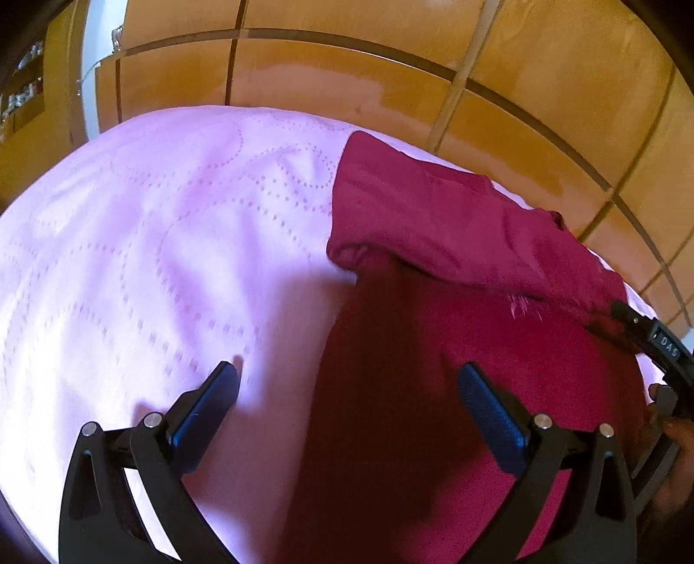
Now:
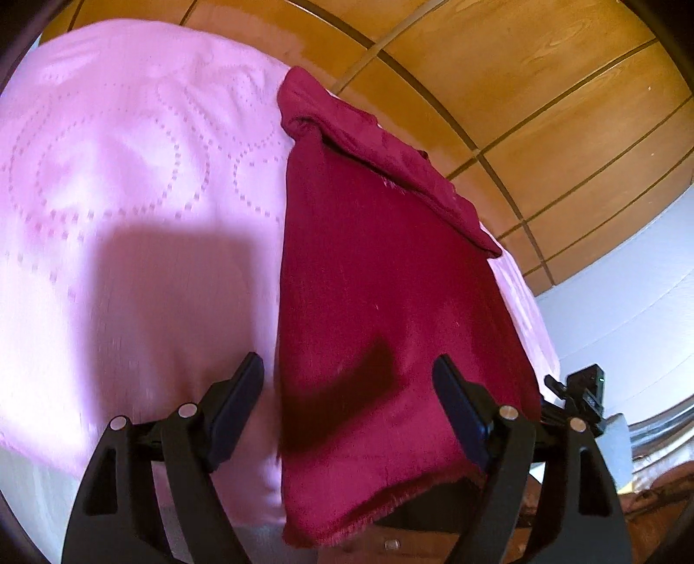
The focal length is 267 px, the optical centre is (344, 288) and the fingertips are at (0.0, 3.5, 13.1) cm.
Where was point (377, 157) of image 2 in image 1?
[496, 275]
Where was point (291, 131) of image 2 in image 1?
[346, 264]
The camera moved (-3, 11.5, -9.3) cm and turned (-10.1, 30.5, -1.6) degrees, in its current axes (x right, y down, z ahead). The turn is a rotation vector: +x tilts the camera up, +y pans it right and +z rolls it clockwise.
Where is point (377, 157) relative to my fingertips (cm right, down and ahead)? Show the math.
Match in image 1: (496, 275)
Lens distortion: too large to triangulate
Estimated depth ≈ 29.4 cm
Right of the camera ≈ 3.9 cm
Down from the camera ≈ -15.7 cm
Offset = (right, down, depth) − fingertips = (3.9, -15.7, 29.4) − (0.0, 3.5, 13.1) = (3.9, -19.2, 16.3) cm
Between the fingers? no
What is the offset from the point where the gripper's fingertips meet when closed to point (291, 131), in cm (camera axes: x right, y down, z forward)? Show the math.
Match in image 1: (346, 264)
Lens distortion: large, but it has little effect on this depth
Without the rotation = (346, 264) rotated by (10.1, -30.5, 1.6) degrees = (188, 204)
Disparity in x = 188 − 291 = -103 px
Pixels from centre = 188 − 344 = -156 px
Depth = (focal length × move right − pixels from centre × move ahead) / disparity = (267 × (-3) − (-156) × (-9.3)) / (-103) = (-801 − 1450.8) / (-103) = -2251.8 / (-103) = 21.9 cm
Right of the camera ≈ -5.1 cm
Down from the camera ≈ -14.9 cm
Offset = (right, down, depth) − fingertips = (-5.1, -14.9, 21.9) − (0.0, 3.5, 13.1) = (-5.1, -18.4, 8.8) cm
Between the fingers? no
